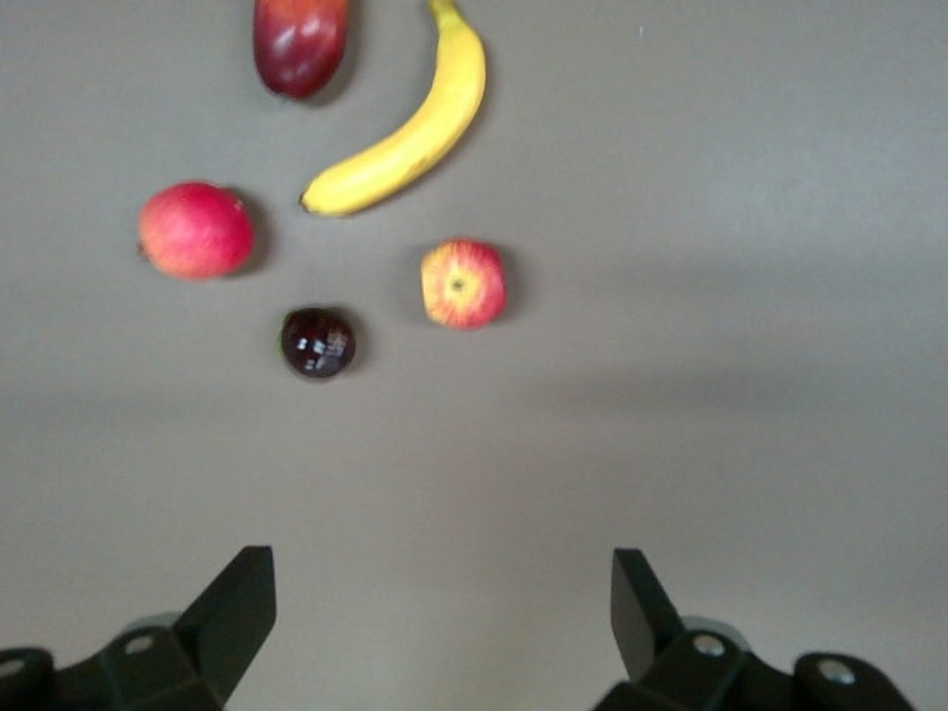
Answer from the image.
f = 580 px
Where is the banana left-right relative to the gripper fingers, and how far? Tell me briefly.
41 millimetres to the left or so.

Depth estimate for the banana, please. Tell me briefly.
Around 426 millimetres.

In the gripper's frame of reference, is the banana up or down from the jaws' axis, and how much? Tell me briefly.
Just 210 millimetres up.

Please estimate how far the apple lies ahead of the gripper tips along its pointing axis. Tell me briefly.
Close to 270 millimetres.

vertical offset of the apple from the tool axis in the end effector's frame? Tell me briefly.
97 millimetres up.

